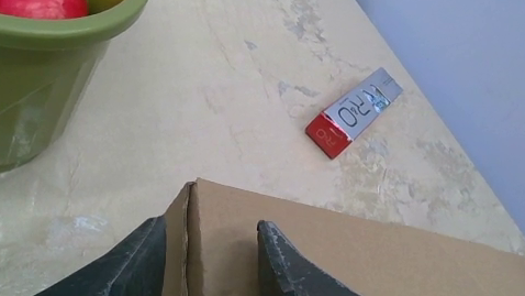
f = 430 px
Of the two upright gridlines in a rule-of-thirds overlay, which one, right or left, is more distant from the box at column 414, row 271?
left
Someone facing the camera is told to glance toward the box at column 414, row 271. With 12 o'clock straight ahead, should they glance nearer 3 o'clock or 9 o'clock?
9 o'clock
